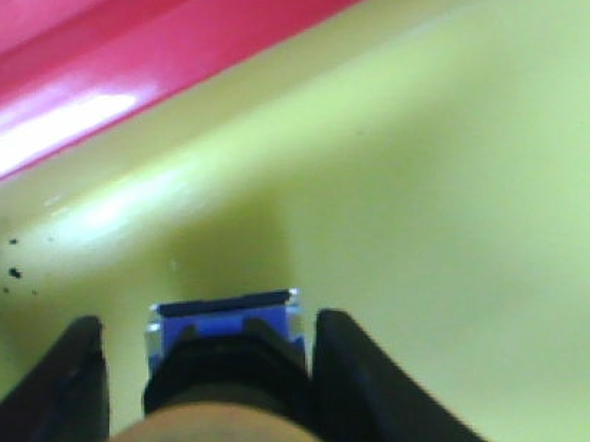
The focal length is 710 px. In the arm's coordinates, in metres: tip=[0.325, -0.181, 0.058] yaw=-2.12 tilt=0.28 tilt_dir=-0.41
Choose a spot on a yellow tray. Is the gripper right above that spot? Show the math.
Yellow tray: pixel (443, 163)
Going straight down, the gripper lands at: (225, 370)
Gap right in the picture ~ 0.048 m
Gap up in the picture ~ 0.031 m
Picture right, in the arm's axes = (cos(yaw), sin(yaw)) = (cos(-2.12), sin(-2.12)) = (-0.522, -0.853)
Picture up, in the arm's axes = (-sin(yaw), cos(yaw)) = (0.853, -0.522)
Move = gap right * picture right + gap up * picture up = 0.048 * (-0.522, -0.853) + 0.031 * (0.853, -0.522) = (0.001, -0.057) m
Goal = tip + move = (0.325, -0.181) + (0.001, -0.057) = (0.326, -0.238) m
Length of the move = sqrt(0.001**2 + (-0.057)**2) = 0.057 m
Lined up (within 0.02 m)? 0.057 >= 0.02, so no
